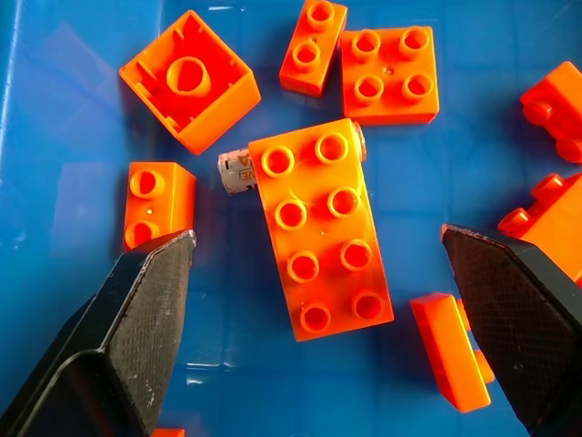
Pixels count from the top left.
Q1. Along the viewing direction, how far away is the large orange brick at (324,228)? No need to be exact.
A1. 10 cm

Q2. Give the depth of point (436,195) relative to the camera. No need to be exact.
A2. 12 cm

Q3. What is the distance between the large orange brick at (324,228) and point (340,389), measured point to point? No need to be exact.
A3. 5 cm

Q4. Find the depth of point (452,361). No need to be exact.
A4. 10 cm

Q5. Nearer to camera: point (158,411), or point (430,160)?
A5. point (158,411)

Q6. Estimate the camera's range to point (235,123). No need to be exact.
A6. 12 cm

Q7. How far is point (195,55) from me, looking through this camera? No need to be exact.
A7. 12 cm

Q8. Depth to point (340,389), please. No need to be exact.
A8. 11 cm

